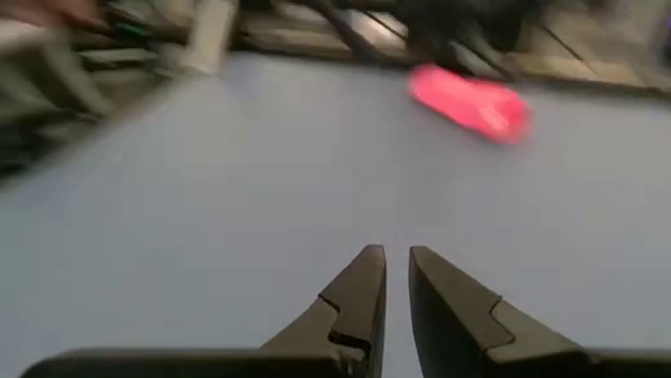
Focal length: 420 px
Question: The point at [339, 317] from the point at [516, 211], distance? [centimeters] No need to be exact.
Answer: 37 centimeters

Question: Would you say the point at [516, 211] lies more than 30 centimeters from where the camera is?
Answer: yes

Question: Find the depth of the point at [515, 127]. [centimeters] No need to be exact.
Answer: 52 centimeters

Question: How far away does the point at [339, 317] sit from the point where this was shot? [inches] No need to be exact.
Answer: 3 inches

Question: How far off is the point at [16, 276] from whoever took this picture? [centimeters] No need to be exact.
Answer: 29 centimeters

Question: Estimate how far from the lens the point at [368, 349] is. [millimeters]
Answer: 60 millimeters

